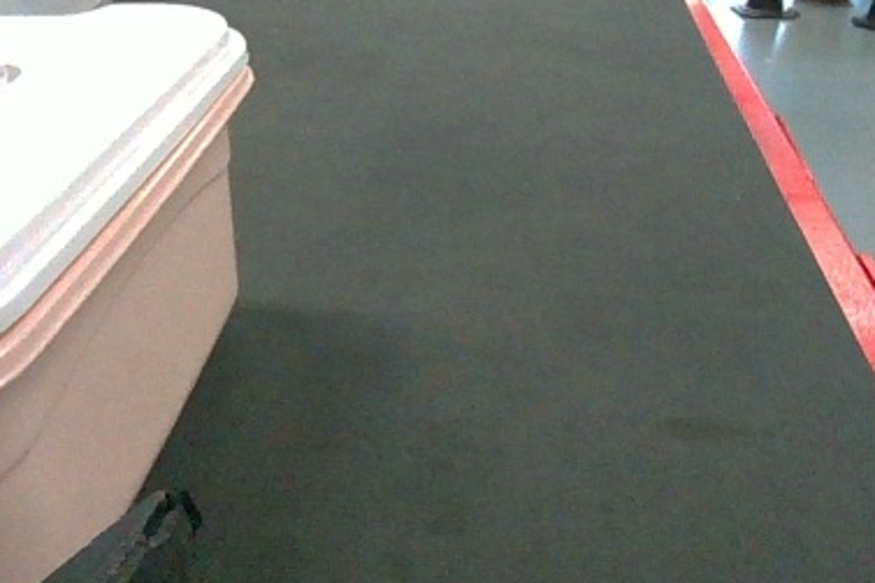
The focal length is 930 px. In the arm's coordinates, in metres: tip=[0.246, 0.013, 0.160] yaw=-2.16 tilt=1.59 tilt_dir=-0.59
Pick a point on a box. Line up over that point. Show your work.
Box: at (24, 430)
Going straight down, the gripper lands: below the picture
Gap right in the picture ~ -0.148 m
Gap up in the picture ~ 0.146 m
Picture right, in the arm's axes = (cos(yaw), sin(yaw)) = (cos(-2.16), sin(-2.16)) = (-0.556, -0.831)
Picture up, in the arm's axes = (-sin(yaw), cos(yaw)) = (0.831, -0.556)
Move = gap right * picture right + gap up * picture up = -0.148 * (-0.556, -0.831) + 0.146 * (0.831, -0.556) = (0.204, 0.042) m
Goal = tip + move = (0.246, 0.013) + (0.204, 0.042) = (0.450, 0.055) m
Distance to move = sqrt(0.204**2 + 0.042**2) = 0.208 m
Lined up before the move (within 0.02 m)? 0.208 >= 0.02, so no
